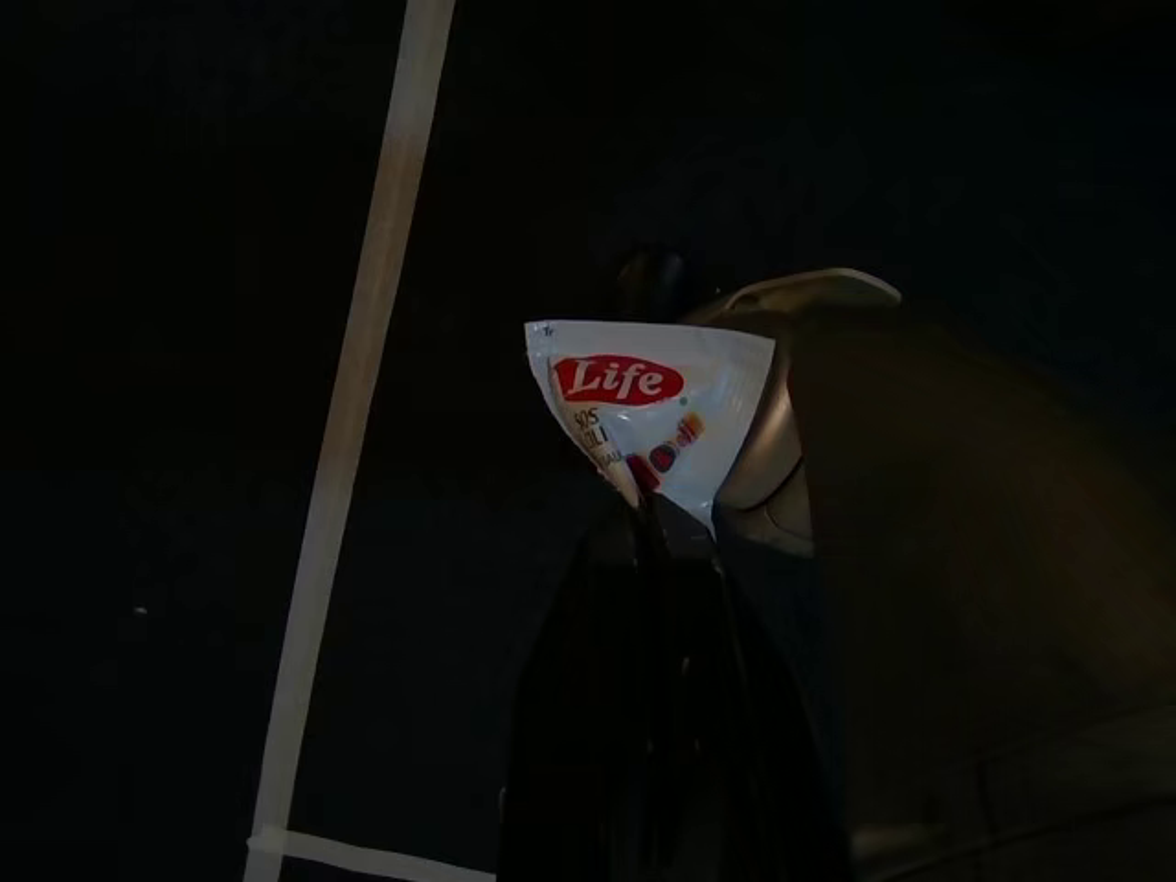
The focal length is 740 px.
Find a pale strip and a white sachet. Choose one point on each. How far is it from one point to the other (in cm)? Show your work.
Pale strip: at (351, 441), depth ≈ 64.8 cm
White sachet: at (645, 414), depth ≈ 11.3 cm
Difference in the image plane ≈ 21.9 cm
Depth difference = 64.8 − 11.3 = 53.5 cm
Distance = √(difference in the image plane² + depth difference²) = √(21.9² + 53.5²) = 57.8 cm
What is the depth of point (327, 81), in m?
0.612
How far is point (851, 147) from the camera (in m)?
0.617
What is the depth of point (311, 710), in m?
0.682
